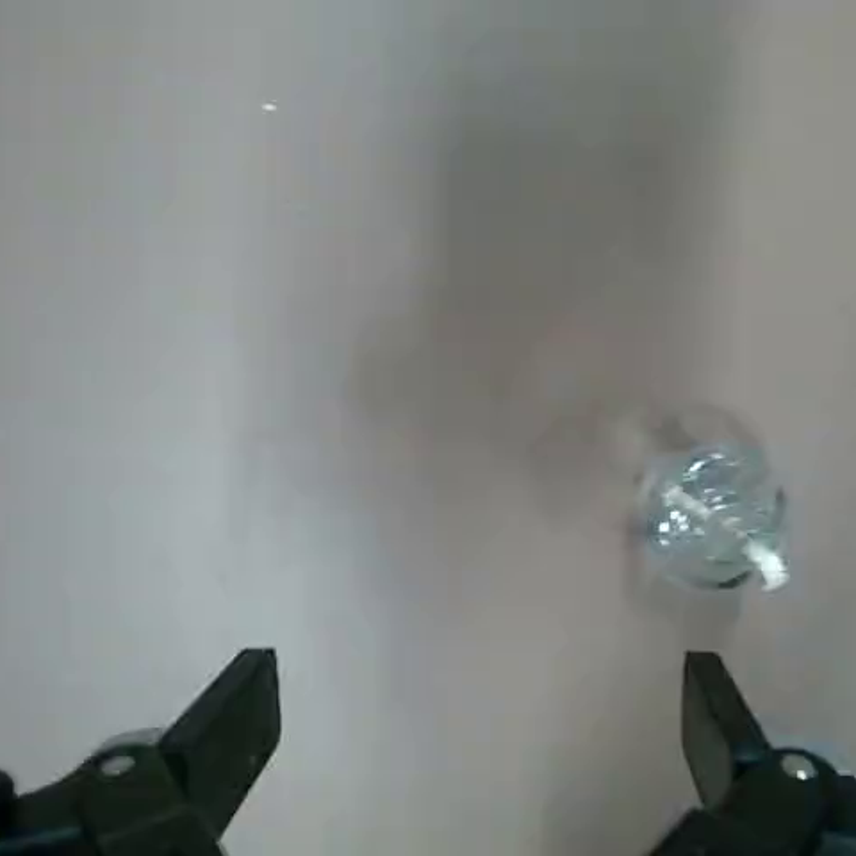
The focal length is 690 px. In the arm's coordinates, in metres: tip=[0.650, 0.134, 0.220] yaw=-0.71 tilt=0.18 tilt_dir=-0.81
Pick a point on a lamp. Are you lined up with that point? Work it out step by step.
Lamp: at (714, 516)
Spot straight below the gripper: (441, 475)
Gap right in the picture ≈ 0.146 m
Gap up in the picture ≈ -0.025 m
Picture right, in the arm's axes = (cos(yaw), sin(yaw)) = (cos(-0.71), sin(-0.71)) = (0.758, -0.652)
Picture up, in the arm's axes = (-sin(yaw), cos(yaw)) = (0.652, 0.758)
Move = gap right × picture right + gap up × picture up = 0.146 × (0.758, -0.652) + (-0.025) × (0.652, 0.758) = (0.094, -0.114) m
Target = tip + move = (0.650, 0.134) + (0.094, -0.114) = (0.744, 0.020) m
Length of the move = √(0.094² + (-0.114)²) = 0.148 m
Lined up (within 0.02 m)? 0.148 ≥ 0.02, so no
